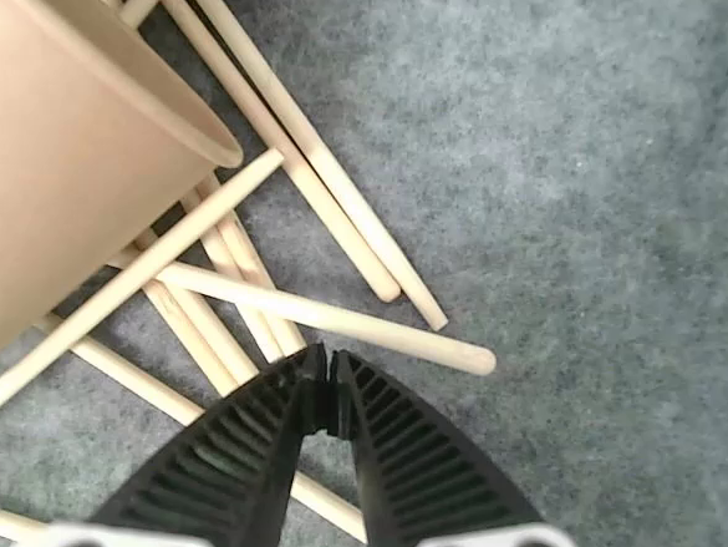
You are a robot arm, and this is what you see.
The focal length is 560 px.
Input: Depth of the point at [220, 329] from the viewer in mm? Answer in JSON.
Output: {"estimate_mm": 140}
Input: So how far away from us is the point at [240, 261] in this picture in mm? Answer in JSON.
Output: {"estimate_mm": 137}
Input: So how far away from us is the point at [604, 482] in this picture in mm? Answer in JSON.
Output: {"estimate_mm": 123}
